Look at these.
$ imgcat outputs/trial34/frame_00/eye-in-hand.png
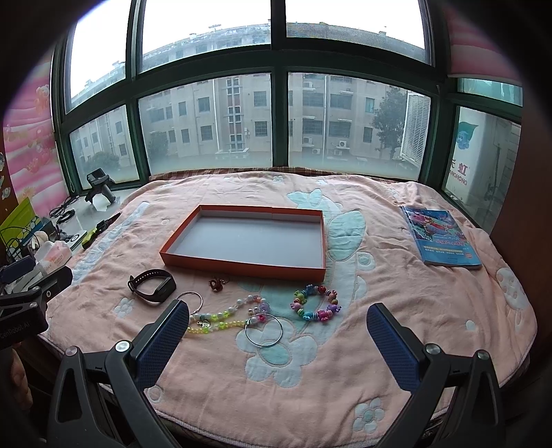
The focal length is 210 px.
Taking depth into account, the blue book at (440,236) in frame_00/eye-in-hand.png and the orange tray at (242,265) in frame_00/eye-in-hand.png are 45.7 centimeters apart.
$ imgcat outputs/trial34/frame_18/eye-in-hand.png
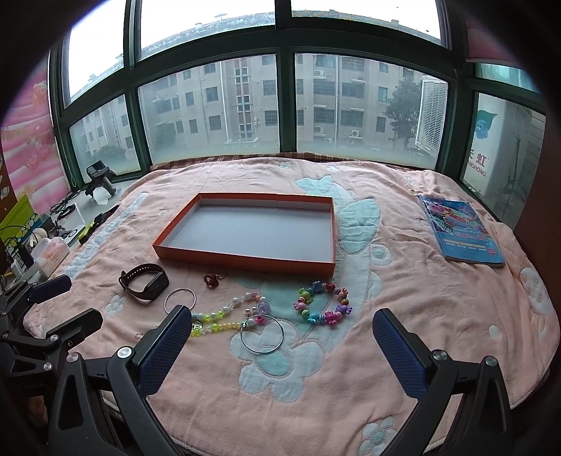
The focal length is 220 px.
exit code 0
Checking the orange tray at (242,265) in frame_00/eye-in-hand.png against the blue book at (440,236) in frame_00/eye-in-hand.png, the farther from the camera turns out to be the blue book.
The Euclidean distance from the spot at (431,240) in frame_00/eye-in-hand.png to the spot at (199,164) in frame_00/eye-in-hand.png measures 83.5 centimeters.
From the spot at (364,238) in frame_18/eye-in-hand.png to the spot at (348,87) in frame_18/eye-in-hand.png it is 52.8 centimeters.
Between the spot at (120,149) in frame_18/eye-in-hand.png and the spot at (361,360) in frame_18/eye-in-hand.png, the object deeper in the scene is the spot at (120,149) in frame_18/eye-in-hand.png.
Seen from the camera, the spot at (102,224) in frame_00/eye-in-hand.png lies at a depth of 49.5 centimeters.
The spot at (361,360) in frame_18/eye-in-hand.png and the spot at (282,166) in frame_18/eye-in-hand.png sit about 57.3 centimeters from each other.
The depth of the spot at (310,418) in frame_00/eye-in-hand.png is 16.0 centimeters.
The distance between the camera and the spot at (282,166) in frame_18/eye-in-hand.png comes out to 63.5 centimeters.
